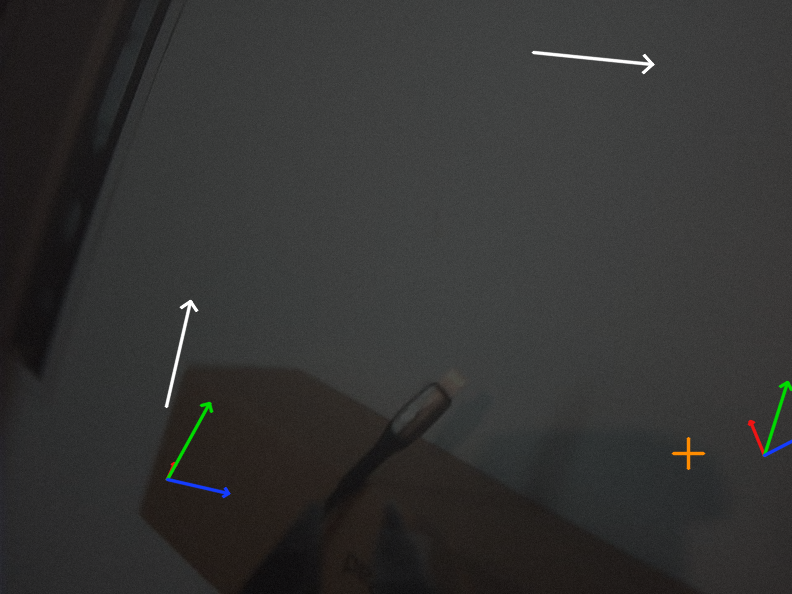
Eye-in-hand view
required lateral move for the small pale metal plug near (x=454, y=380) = Right
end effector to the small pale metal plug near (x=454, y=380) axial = 8.2 centimeters
